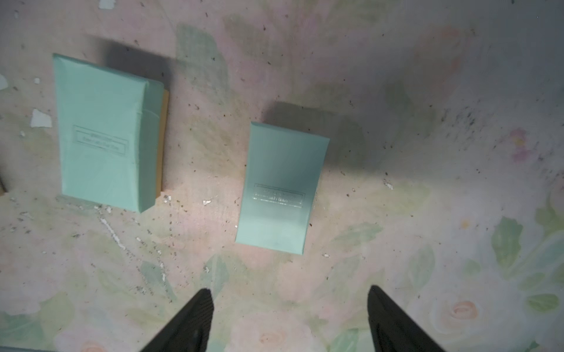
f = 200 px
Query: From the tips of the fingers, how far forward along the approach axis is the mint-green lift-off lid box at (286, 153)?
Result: 6.1 centimetres.
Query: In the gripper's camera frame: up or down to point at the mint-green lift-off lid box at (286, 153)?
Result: Up.
